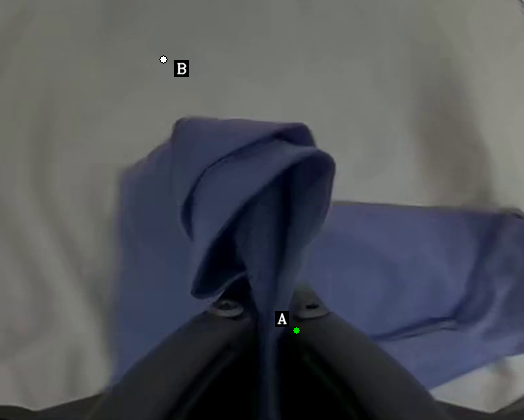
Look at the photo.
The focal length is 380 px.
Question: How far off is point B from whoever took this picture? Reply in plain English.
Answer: It's 0.284 meters away.

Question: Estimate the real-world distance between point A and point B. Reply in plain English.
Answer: Just about 0.263 meters.

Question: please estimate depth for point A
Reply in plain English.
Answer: Roughly 0.089 meters.

